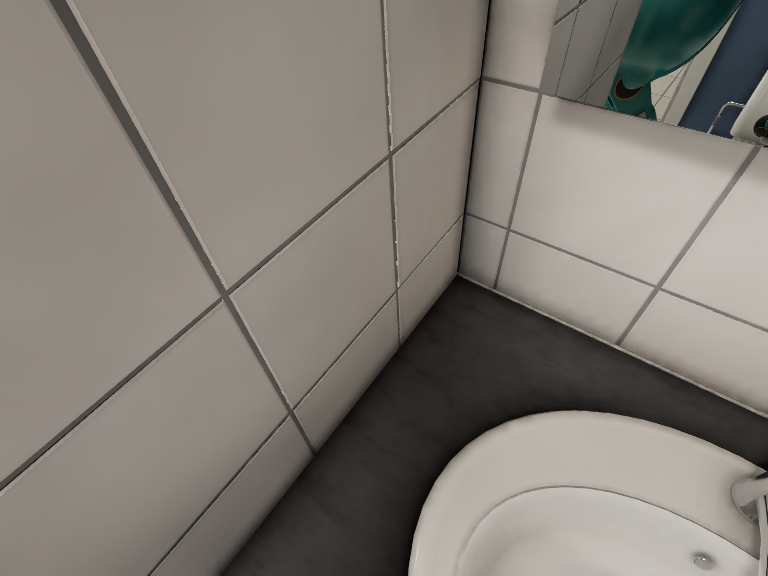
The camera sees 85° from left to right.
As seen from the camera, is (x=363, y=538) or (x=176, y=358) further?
(x=363, y=538)

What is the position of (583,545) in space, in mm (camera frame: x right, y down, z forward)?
(256, 331, 533)

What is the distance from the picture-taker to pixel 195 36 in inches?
7.82

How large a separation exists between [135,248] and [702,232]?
1.717ft

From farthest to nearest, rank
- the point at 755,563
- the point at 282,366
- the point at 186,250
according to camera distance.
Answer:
1. the point at 755,563
2. the point at 282,366
3. the point at 186,250

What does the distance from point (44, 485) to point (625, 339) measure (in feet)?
2.165

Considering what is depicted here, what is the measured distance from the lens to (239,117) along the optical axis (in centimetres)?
23.7

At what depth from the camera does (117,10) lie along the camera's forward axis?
169mm

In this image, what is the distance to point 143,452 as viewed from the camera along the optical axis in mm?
288

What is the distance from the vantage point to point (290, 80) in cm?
25.6

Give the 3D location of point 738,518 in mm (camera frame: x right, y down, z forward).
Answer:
(395, 257, 463)

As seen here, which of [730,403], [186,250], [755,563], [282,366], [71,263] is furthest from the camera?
[730,403]

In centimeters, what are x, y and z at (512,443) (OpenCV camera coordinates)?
(16.3, 19.8, 52.8)

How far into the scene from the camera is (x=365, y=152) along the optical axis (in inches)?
13.86

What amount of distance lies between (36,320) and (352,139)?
0.235 metres

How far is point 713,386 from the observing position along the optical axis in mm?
568

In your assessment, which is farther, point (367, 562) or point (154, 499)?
point (367, 562)

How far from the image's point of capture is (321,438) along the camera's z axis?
54.3cm

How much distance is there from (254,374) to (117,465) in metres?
0.114

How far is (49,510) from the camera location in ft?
0.803

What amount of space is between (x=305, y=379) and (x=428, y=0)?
36.4 cm

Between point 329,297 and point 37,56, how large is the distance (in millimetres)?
279

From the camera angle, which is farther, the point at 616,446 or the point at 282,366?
the point at 616,446
